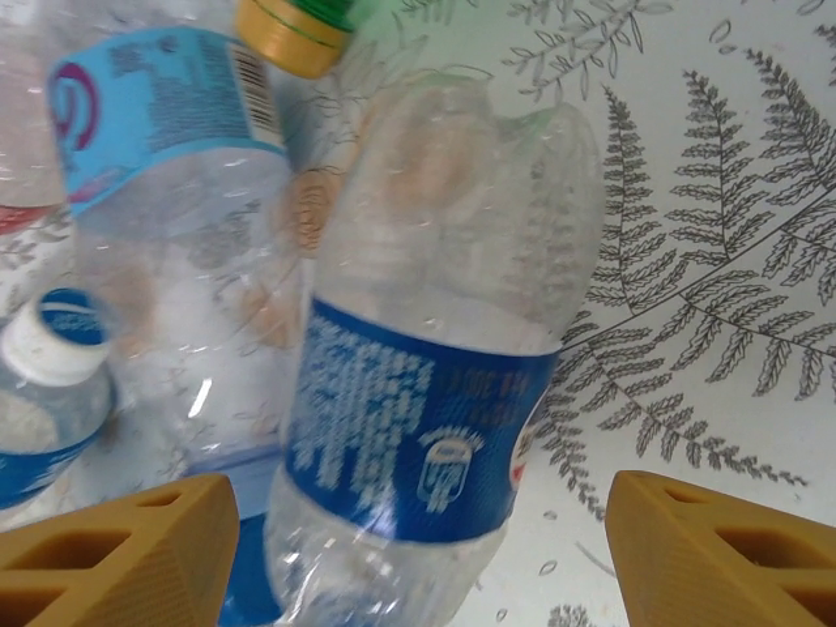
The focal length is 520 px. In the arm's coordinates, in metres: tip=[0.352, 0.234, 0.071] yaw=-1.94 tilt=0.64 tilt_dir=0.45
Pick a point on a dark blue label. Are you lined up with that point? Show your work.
Dark blue label: pixel (423, 392)
Going straight down, the gripper lands at: (432, 492)
Gap right in the picture ≈ 0.000 m
Gap up in the picture ≈ 0.019 m
Picture right, in the arm's axes = (cos(yaw), sin(yaw)) = (cos(-1.94), sin(-1.94)) = (-0.361, -0.933)
Picture up, in the arm's axes = (-sin(yaw), cos(yaw)) = (0.933, -0.361)
Move = gap right * picture right + gap up * picture up = 0.000 * (-0.361, -0.933) + 0.019 * (0.933, -0.361) = (0.018, -0.007) m
Goal = tip + move = (0.352, 0.234) + (0.018, -0.007) = (0.370, 0.227) m
Distance to move = sqrt(0.018^2 + (-0.007)^2) = 0.019 m
Lined up (within 0.02 m)? 0.019 < 0.02, so yes
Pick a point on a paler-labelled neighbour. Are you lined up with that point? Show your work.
Paler-labelled neighbour: pixel (170, 197)
Going straight down, the gripper lands at: (432, 492)
Gap right in the picture ≈ -0.088 m
Gap up in the picture ≈ 0.065 m
Picture right, in the arm's axes = (cos(yaw), sin(yaw)) = (cos(-1.94), sin(-1.94)) = (-0.361, -0.933)
Picture up, in the arm's axes = (-sin(yaw), cos(yaw)) = (0.933, -0.361)
Move = gap right * picture right + gap up * picture up = -0.088 * (-0.361, -0.933) + 0.065 * (0.933, -0.361) = (0.092, 0.059) m
Goal = tip + move = (0.352, 0.234) + (0.092, 0.059) = (0.444, 0.293) m
Distance to move = sqrt(0.092^2 + 0.059^2) = 0.109 m
Lined up (within 0.02 m)? 0.109 >= 0.02, so no
